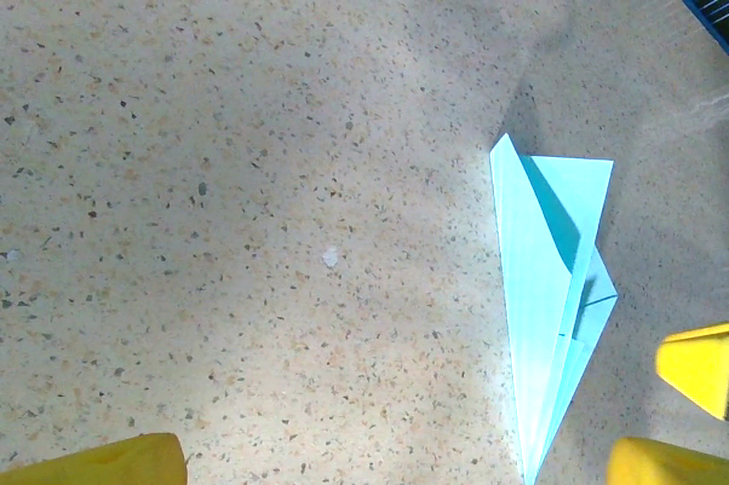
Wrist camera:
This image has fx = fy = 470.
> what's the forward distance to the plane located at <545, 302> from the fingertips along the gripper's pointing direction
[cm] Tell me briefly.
Around 16.6 cm to go.
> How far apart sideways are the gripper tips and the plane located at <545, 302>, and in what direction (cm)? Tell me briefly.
About 8.4 cm to the right.
